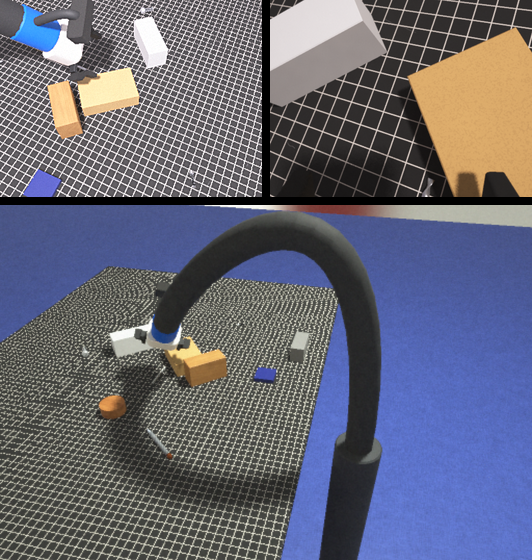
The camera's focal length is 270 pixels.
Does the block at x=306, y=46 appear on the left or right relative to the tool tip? Left.
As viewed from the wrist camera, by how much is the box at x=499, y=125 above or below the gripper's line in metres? 0.009 metres up.
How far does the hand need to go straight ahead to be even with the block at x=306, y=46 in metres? Approximately 0.090 metres.
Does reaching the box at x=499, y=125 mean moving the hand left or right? Right.
